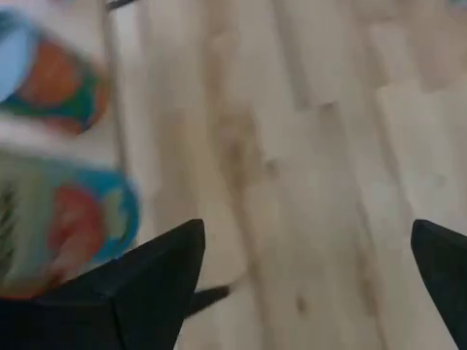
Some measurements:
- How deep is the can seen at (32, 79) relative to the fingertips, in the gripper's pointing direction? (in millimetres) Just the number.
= 88
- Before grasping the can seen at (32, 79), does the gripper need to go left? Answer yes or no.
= Yes
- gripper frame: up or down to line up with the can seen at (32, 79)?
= up
